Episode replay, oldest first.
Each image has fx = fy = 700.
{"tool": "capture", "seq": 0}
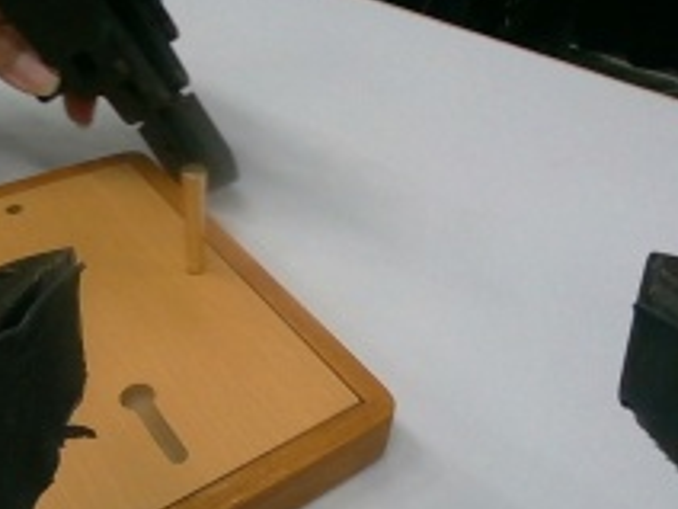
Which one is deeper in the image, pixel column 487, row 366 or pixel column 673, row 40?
pixel column 673, row 40

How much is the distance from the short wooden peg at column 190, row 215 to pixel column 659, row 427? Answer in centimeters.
about 16.9 cm

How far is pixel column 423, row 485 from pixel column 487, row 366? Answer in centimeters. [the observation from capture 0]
about 5.7 cm

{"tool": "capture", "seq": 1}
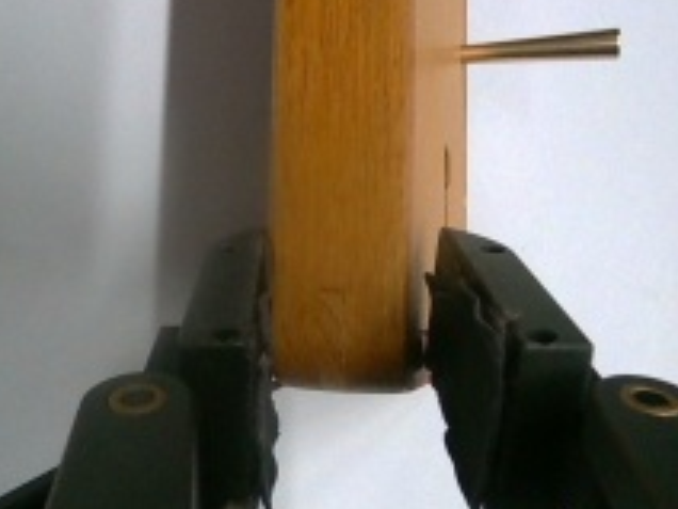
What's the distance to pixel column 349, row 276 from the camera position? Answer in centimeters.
about 8.2 cm

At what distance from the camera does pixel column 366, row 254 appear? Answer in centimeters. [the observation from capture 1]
about 8.2 cm

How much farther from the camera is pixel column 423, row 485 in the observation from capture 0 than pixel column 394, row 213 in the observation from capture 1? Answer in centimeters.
12.0 cm

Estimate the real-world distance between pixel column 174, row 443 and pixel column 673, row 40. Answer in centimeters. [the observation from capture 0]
about 185.9 cm

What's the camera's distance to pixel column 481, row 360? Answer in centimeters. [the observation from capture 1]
about 8.1 cm

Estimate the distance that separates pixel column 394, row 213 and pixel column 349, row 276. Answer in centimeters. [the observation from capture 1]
about 0.9 cm

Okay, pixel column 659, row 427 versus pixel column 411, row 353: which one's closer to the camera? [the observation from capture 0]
pixel column 659, row 427

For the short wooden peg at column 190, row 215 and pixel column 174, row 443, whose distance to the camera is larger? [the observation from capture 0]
the short wooden peg at column 190, row 215

